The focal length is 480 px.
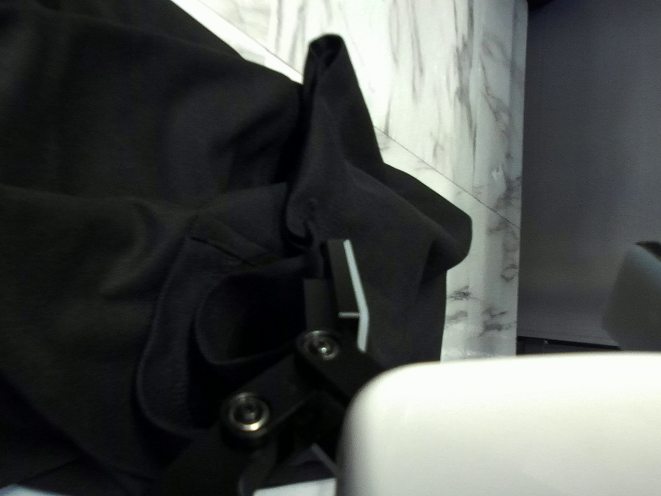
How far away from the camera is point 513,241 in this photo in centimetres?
60.0

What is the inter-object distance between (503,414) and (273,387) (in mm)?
46

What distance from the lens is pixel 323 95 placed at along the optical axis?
0.763ft

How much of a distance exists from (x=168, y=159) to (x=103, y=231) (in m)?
0.041

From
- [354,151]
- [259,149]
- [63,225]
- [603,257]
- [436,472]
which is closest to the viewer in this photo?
[436,472]

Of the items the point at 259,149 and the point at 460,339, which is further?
the point at 460,339

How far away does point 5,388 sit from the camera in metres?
0.139

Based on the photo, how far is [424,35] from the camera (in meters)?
0.414

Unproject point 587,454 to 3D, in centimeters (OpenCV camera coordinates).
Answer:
(3.4, 2.8, 6.8)

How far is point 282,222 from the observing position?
19.9 centimetres

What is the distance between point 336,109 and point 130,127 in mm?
109

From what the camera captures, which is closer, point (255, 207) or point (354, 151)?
point (255, 207)

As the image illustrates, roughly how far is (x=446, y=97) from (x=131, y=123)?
0.346 metres

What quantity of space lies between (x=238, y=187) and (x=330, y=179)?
0.135 feet

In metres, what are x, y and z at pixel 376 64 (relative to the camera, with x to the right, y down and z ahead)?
(0.031, -0.130, 0.347)

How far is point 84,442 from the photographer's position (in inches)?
5.58

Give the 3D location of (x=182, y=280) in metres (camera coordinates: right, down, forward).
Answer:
(-0.054, 0.012, 0.172)

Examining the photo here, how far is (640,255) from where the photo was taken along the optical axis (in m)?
0.146

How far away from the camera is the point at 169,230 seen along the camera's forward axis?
0.550 ft

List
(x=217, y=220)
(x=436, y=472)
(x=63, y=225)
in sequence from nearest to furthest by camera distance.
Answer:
(x=436, y=472) → (x=63, y=225) → (x=217, y=220)

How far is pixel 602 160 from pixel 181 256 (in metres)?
0.588

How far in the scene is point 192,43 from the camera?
0.184 meters

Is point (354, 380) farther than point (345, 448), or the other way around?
point (354, 380)
